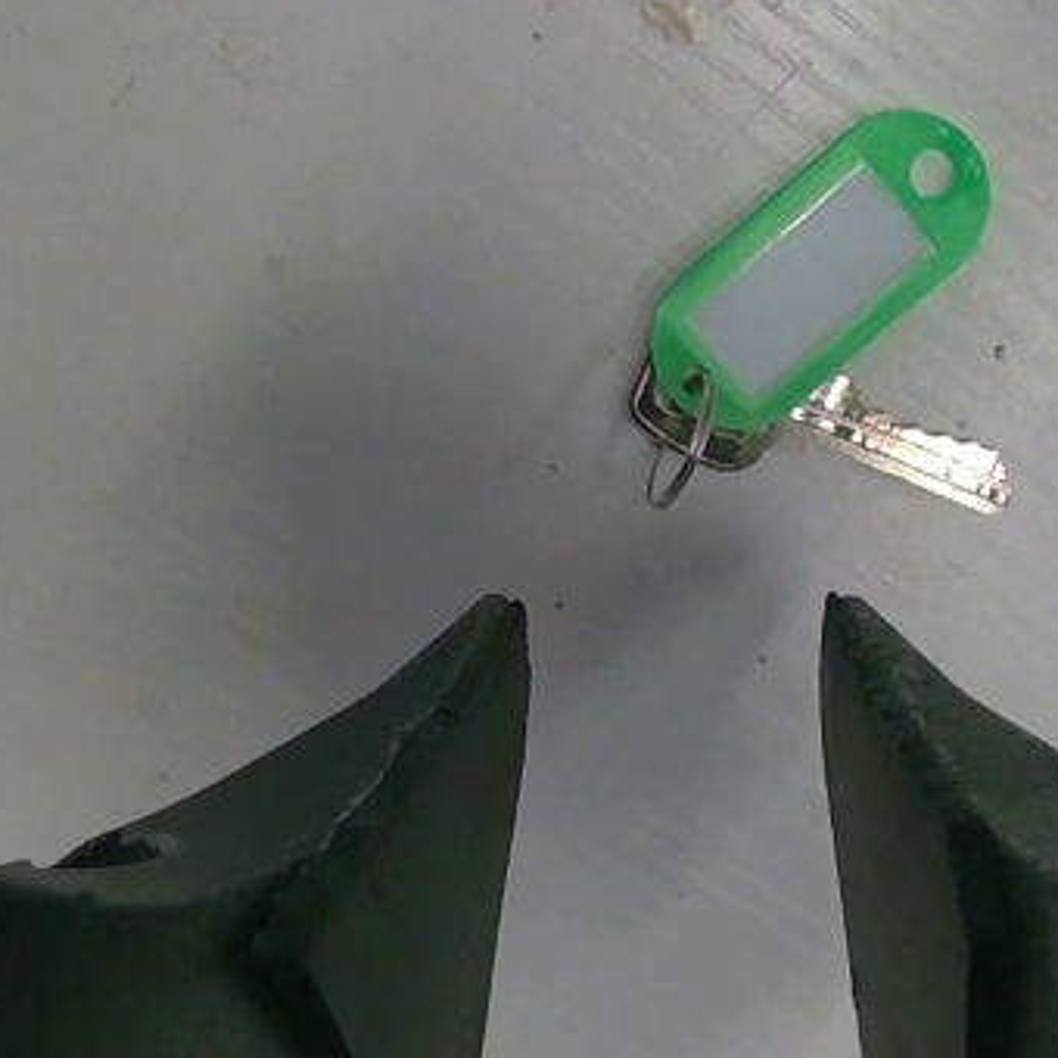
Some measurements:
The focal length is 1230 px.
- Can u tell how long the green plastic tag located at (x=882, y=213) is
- ~1.9 in
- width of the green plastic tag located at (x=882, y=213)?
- ~0.9 in
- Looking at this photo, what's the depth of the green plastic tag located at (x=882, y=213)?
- ~6.0 in
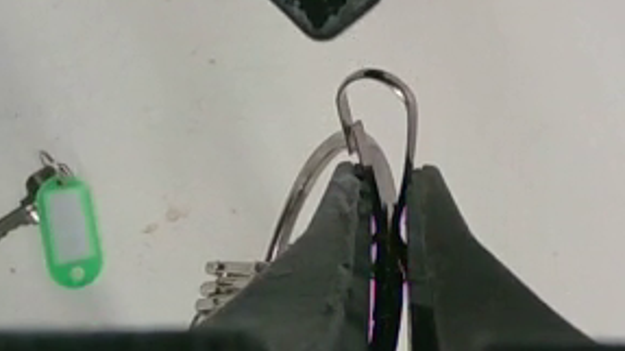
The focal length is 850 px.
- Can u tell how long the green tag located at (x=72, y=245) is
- ~1.9 in
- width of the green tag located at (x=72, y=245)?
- ~0.8 in
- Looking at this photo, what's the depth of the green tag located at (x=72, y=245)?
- ~14.1 in
